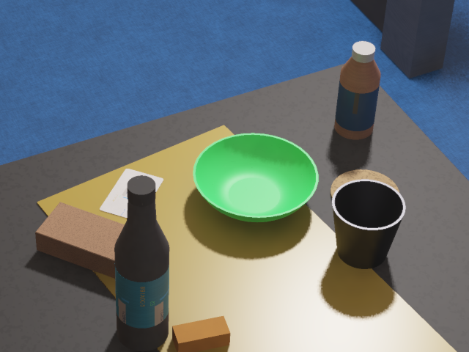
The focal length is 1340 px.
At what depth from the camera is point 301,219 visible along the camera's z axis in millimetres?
1709

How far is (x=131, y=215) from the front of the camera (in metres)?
1.419

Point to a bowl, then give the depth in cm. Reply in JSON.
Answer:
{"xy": [255, 177], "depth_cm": 175.9}

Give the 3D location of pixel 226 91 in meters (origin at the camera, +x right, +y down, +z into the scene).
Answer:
(-0.018, -0.186, 2.946)

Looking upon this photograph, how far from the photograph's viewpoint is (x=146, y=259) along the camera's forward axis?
1.442 meters

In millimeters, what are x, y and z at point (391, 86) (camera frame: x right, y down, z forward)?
(349, -197, 2981)

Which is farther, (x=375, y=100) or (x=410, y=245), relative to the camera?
(x=375, y=100)

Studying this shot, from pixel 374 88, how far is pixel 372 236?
0.872 feet

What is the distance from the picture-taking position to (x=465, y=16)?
3193 mm

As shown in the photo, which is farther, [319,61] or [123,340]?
[319,61]

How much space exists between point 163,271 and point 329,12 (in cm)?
181.2

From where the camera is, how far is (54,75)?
2.963 meters

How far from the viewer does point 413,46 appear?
2.945m

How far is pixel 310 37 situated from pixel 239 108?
4.149 feet

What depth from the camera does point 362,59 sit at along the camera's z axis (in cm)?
175.5

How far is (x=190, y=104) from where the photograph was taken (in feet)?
9.540

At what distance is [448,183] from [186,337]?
45.1cm

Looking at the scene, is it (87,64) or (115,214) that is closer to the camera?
(115,214)

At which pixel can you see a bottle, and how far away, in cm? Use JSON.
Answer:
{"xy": [357, 93], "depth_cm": 177.8}
